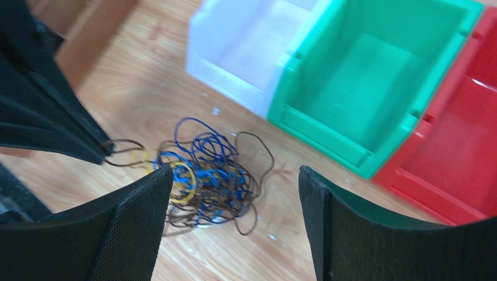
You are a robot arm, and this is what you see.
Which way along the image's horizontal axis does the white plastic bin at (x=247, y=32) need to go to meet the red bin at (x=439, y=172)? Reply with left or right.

Right

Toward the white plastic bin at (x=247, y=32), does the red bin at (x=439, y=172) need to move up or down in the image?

Up

